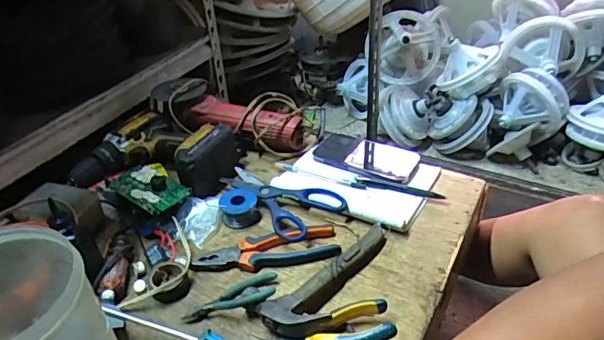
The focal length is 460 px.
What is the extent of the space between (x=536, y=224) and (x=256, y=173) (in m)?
0.418

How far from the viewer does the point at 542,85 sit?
3.043ft

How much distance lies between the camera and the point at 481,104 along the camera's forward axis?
1002mm

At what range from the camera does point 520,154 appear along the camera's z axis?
0.961m

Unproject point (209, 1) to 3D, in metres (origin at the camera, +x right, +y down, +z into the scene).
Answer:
(-0.192, -0.352, 0.952)

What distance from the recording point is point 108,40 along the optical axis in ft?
2.686

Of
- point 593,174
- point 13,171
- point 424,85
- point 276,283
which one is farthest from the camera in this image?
point 424,85

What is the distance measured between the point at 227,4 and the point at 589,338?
0.943m

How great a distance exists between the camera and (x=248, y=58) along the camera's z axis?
1.128 m

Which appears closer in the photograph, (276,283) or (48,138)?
(276,283)

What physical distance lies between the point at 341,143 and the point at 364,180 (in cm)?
9.7

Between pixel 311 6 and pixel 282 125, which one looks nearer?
pixel 282 125

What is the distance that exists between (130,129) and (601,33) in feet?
3.109

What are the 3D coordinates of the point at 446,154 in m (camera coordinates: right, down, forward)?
(0.317, -0.034, 1.002)

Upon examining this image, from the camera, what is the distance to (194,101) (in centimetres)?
79.5

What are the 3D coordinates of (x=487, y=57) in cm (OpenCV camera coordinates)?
(39.2, -23.8, 96.6)

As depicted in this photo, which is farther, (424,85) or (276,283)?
(424,85)

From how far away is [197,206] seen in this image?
648mm

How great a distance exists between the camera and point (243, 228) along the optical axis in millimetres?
647

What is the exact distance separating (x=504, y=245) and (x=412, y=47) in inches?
20.41

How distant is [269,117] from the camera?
0.765 meters

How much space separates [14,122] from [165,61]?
304 millimetres

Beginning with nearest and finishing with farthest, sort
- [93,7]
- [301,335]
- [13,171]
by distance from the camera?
1. [301,335]
2. [13,171]
3. [93,7]
